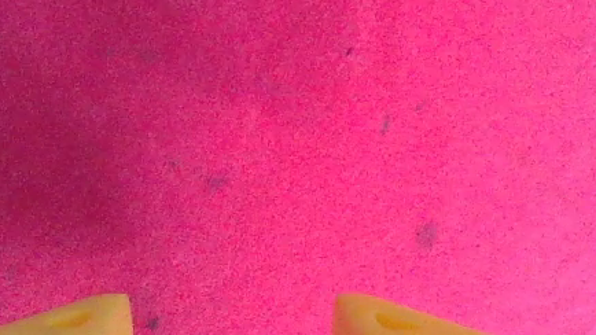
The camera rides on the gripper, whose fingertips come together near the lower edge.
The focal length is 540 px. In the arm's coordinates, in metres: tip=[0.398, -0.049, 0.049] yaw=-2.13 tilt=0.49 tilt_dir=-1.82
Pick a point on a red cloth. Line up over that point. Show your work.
Red cloth: pixel (231, 59)
Going straight down, the gripper lands at: (166, 241)
Error right in the picture ~ 0.016 m
Error up in the picture ~ 0.039 m
Picture right, in the arm's axes = (cos(yaw), sin(yaw)) = (cos(-2.13), sin(-2.13)) = (-0.531, -0.848)
Picture up, in the arm's axes = (-sin(yaw), cos(yaw)) = (0.848, -0.531)
Move = error right * picture right + error up * picture up = 0.016 * (-0.531, -0.848) + 0.039 * (0.848, -0.531) = (0.025, -0.034) m
Target = tip + move = (0.398, -0.049) + (0.025, -0.034) = (0.423, -0.083) m
Length of the move = sqrt(0.025**2 + (-0.034)**2) = 0.042 m
Lined up before moving (within 0.02 m)? 0.042 >= 0.02, so no
